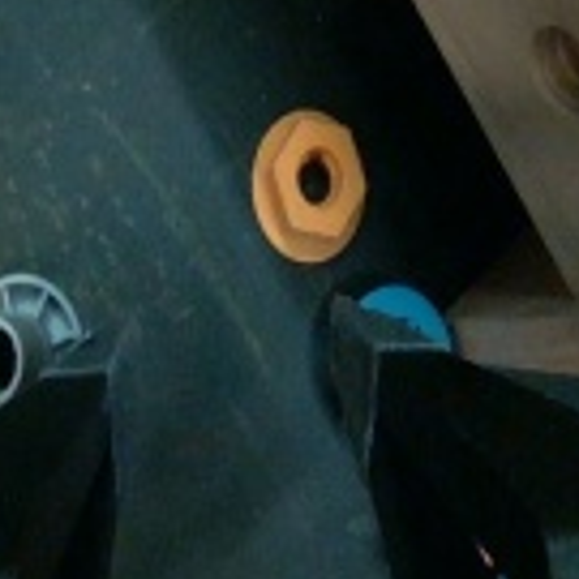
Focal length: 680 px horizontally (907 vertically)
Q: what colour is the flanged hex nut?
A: The nut is orange.
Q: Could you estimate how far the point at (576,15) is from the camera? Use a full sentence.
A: Looking through the camera, the point at (576,15) is about 114 millimeters away.
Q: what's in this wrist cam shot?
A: A flanged hex nut lies on a dark, scuffed surface beyond two black gripper fingers, with a grey round part at the left edge, a partly hidden blue piece and some wood on the right.
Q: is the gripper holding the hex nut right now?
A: No, it's lying clear of the fingers.
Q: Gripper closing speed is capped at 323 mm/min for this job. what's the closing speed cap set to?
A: 323 mm/min
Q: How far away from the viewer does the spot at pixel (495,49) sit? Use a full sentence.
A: Looking through the camera, the spot at pixel (495,49) is about 134 millimeters away.
